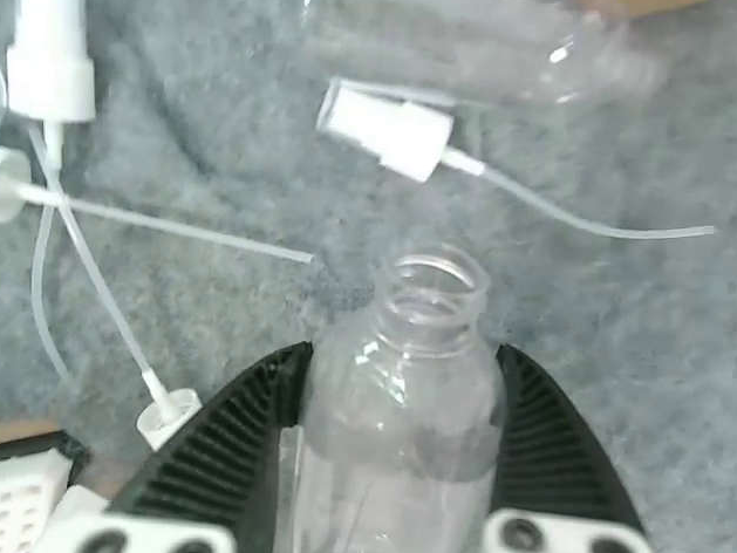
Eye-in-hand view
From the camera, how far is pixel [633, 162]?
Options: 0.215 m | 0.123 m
0.215 m
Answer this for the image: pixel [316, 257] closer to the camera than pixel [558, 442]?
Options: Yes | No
No
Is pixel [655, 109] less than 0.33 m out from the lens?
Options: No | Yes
Yes
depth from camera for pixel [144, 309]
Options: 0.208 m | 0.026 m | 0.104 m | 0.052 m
0.208 m
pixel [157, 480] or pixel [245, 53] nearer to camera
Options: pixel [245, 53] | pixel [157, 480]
pixel [157, 480]
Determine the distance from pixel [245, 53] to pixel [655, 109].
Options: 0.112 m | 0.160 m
0.160 m
